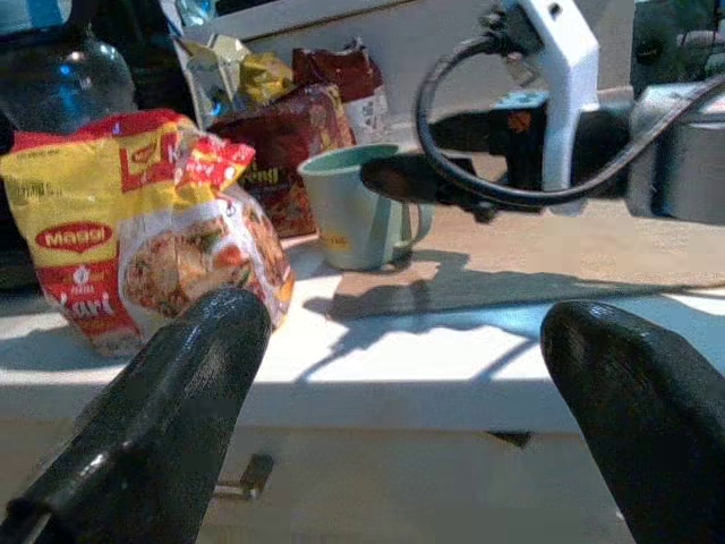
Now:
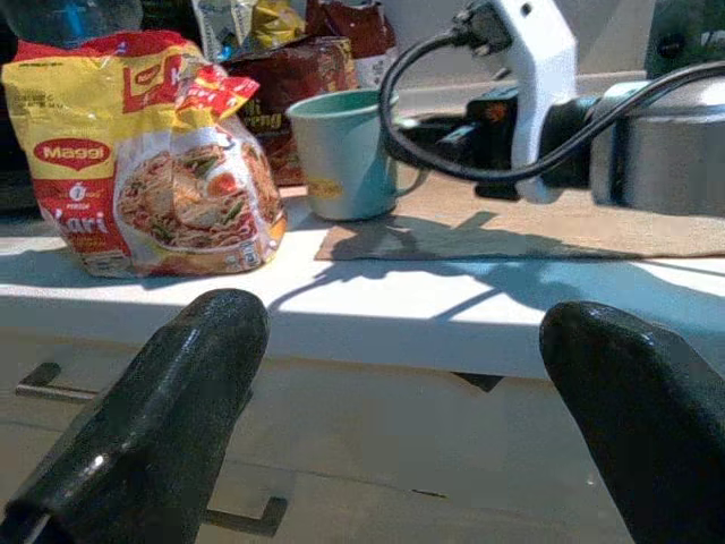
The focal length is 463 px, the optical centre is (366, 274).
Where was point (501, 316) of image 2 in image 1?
[526, 369]
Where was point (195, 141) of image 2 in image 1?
[196, 216]
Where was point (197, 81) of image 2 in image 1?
[194, 153]
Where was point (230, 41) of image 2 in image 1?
[220, 97]
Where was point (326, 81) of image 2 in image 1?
[319, 130]
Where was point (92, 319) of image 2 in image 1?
hidden
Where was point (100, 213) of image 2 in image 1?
[105, 295]
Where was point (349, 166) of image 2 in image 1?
[351, 218]
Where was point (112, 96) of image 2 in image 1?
[110, 177]
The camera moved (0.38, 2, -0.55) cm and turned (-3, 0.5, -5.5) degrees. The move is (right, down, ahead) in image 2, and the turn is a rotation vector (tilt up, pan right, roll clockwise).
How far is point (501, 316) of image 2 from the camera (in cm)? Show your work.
In image 1: (526, 369)
Lens distortion: small
Corrected for the turn = (526, 369) rotated by (3, -0.5, 5.5) degrees = (511, 358)
Disparity in y = 358 - 316 = 42 px
Pixels from centre = 358 - 274 = 84 px
Depth = (focal length · move down - pixels from centre · move ahead) / disparity = (463 · 2 - 84 · (-0.55)) / 42 = (926 - (-46.2)) / 42 = 972.2 / 42 = 23.1 cm
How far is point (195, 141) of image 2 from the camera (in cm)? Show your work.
In image 1: (196, 216)
Lens distortion: small
Corrected for the turn = (196, 216) rotated by (3, -0.5, 5.5) degrees = (197, 175)
Disparity in y = 175 - 141 = 34 px
Pixels from centre = 175 - 274 = -99 px
Depth = (focal length · move down - pixels from centre · move ahead) / disparity = (463 · 2 - (-99) · (-0.55)) / 34 = (926 - 54.45) / 34 = 871.55 / 34 = 25.6 cm
